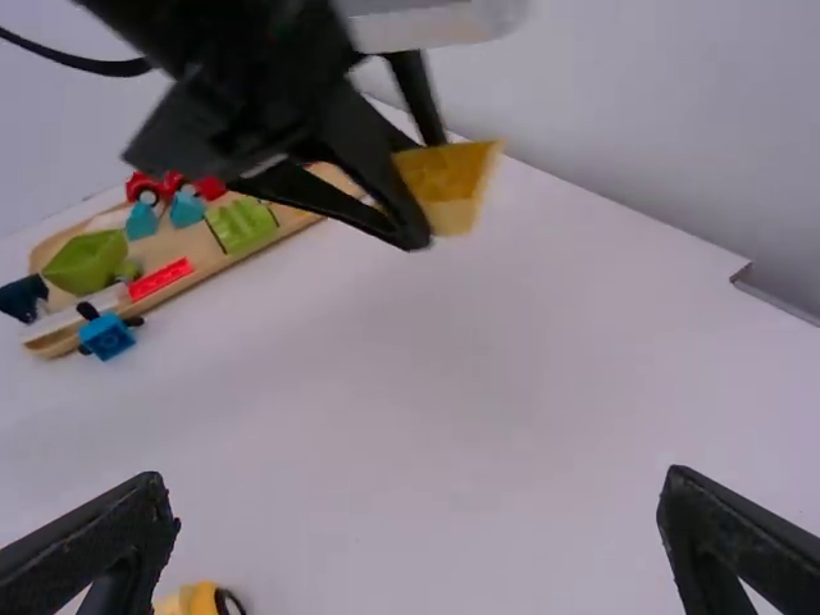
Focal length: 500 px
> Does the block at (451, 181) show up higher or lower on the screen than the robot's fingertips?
Higher
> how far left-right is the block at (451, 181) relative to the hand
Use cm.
Right by 1.3 cm
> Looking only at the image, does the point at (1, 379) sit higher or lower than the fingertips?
Higher
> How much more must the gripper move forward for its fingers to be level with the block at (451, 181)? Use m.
0.117 m
